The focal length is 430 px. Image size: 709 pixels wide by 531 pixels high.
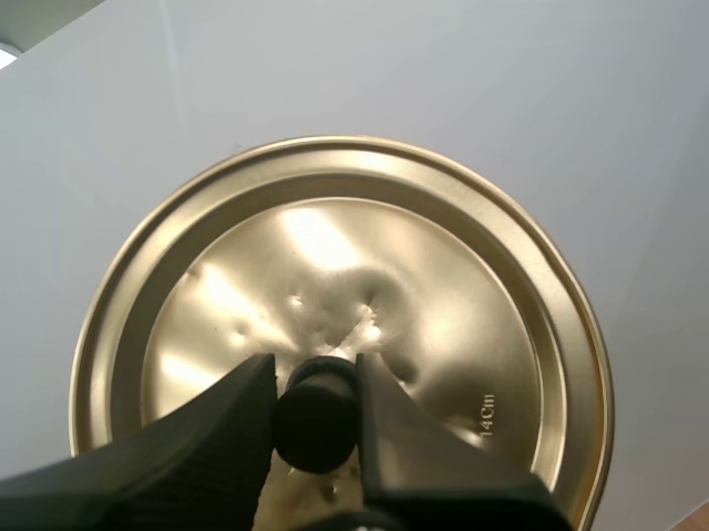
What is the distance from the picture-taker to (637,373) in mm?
478

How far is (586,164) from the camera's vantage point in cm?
41.2

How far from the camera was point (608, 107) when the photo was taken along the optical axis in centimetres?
40.6

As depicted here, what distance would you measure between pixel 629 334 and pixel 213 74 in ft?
1.661

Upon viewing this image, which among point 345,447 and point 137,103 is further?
point 137,103

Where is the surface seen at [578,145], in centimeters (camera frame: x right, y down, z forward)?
(20.8, -10.9, 40.8)

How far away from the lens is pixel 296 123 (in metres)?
0.406

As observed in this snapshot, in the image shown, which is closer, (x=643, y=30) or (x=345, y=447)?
(x=345, y=447)

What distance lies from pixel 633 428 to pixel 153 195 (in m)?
0.583

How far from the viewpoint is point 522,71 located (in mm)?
388

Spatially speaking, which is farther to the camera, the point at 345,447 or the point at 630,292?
the point at 630,292

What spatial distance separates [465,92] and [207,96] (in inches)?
9.55

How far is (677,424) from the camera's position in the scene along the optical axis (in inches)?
19.86

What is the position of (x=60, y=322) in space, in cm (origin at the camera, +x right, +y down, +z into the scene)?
(-30.1, 6.3, 42.9)

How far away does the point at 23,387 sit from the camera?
0.440 metres

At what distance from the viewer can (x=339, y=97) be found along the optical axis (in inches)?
15.67

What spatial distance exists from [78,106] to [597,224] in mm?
526

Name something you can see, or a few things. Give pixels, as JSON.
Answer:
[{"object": "lid", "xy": [443, 332]}]
